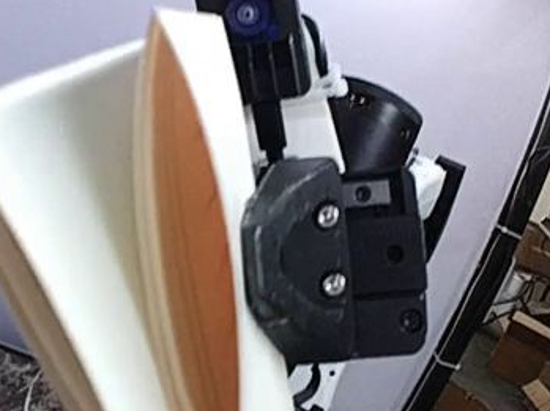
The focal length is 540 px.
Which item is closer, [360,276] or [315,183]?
[315,183]

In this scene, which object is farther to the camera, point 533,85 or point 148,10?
point 533,85

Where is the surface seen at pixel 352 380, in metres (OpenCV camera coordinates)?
(0.116, 0.250, 0.751)

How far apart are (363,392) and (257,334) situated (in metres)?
0.699

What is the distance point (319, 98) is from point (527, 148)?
57.0 cm

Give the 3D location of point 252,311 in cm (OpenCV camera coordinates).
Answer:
(-0.5, 2.2, 11.4)

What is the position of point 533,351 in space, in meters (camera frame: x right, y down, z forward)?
(1.797, 0.950, 3.341)

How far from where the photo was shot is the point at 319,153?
8.20 inches

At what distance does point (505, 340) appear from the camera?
136.91 inches

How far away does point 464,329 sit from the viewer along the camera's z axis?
2.341ft

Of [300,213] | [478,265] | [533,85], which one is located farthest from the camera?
[478,265]

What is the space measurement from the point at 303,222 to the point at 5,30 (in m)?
0.608

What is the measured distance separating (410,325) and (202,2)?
0.133 meters

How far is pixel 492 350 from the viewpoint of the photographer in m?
3.821

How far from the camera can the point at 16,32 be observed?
60.6 centimetres

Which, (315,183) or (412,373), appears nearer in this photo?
(315,183)

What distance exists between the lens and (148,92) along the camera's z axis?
81 millimetres

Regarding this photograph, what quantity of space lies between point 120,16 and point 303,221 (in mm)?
544

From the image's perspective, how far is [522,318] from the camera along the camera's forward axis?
3.567m

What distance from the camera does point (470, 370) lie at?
129.90 inches

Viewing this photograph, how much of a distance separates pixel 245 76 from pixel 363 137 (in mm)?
88

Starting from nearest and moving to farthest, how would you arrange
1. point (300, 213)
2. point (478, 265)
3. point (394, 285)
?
1. point (300, 213)
2. point (394, 285)
3. point (478, 265)

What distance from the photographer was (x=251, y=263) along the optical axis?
0.362 ft
